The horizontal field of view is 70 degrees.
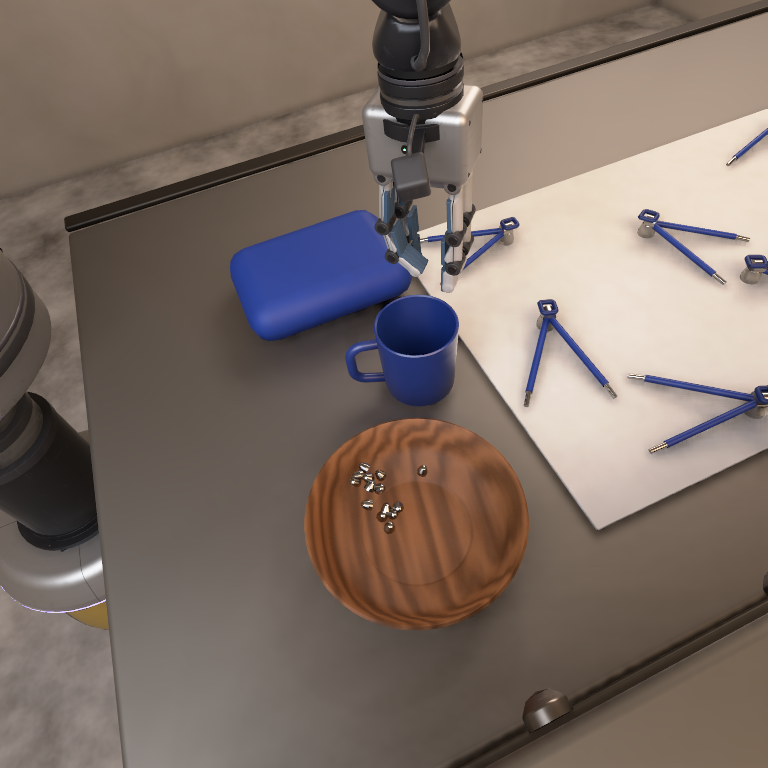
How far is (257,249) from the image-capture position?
0.720 meters

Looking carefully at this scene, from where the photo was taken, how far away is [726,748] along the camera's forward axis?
17.0 centimetres

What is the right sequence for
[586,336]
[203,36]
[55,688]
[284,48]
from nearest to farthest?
[586,336]
[55,688]
[203,36]
[284,48]

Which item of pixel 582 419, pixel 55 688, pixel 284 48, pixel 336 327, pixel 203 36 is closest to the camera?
pixel 582 419

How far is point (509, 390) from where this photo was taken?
2.015ft

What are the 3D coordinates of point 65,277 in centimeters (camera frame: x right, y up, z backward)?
(-117.0, 39.1, -201.6)

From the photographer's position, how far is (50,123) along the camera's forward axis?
224.7 cm

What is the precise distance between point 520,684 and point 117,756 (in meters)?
1.036

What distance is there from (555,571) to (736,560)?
0.523 ft

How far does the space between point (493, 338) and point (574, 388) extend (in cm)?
11.3

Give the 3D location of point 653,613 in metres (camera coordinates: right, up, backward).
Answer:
(0.231, -0.196, -0.469)

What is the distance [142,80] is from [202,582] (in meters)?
2.409

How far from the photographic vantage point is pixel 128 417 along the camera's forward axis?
649 millimetres

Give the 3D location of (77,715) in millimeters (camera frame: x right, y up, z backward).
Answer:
(-638, -690, -1142)

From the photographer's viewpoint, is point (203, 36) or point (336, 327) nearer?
point (336, 327)

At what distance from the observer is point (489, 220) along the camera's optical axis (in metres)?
0.796

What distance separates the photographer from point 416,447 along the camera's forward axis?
0.562 metres

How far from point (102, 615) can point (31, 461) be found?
1.331 ft

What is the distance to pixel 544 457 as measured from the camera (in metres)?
0.567

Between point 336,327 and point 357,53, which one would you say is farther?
point 357,53

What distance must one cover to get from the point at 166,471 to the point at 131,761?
0.866ft

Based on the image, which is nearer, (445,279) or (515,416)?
(445,279)

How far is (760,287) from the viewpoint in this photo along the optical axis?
2.201ft
